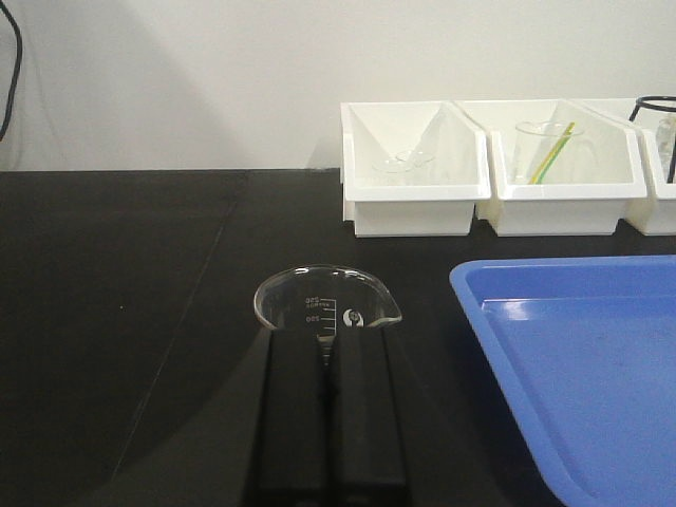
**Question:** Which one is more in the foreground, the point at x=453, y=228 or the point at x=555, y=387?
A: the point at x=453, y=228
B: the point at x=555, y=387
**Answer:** B: the point at x=555, y=387

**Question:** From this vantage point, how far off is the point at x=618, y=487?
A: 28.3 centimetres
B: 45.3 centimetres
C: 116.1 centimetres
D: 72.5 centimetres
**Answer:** A: 28.3 centimetres

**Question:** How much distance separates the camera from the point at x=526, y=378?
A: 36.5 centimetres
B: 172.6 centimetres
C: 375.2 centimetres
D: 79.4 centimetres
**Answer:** A: 36.5 centimetres

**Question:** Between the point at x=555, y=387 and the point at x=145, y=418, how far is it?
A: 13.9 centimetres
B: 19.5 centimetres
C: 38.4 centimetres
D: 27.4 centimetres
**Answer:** D: 27.4 centimetres

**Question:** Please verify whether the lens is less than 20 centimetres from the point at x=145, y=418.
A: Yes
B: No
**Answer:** B: No

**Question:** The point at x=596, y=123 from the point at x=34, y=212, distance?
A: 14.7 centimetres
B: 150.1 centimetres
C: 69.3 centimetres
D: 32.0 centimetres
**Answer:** C: 69.3 centimetres

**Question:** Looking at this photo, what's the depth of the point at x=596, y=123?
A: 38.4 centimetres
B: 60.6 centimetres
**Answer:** B: 60.6 centimetres

